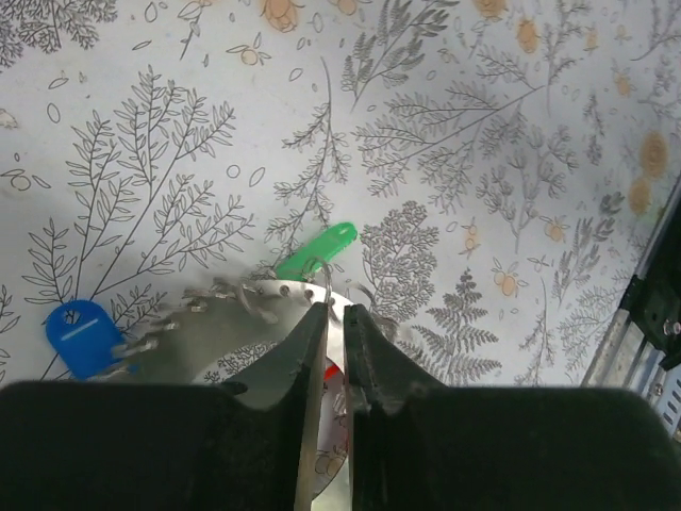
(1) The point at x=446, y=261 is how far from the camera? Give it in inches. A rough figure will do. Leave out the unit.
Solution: 10
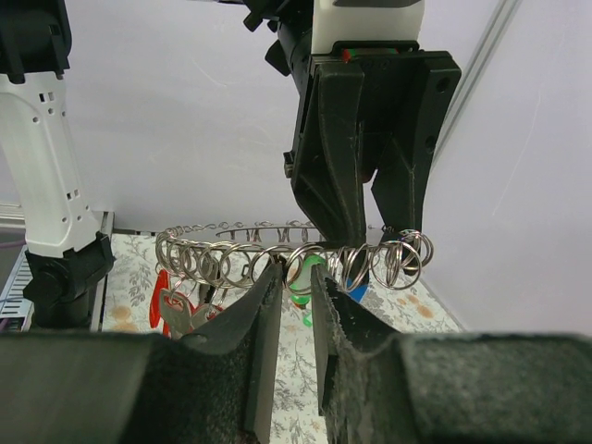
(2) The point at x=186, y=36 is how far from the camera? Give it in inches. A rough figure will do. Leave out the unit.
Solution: 25
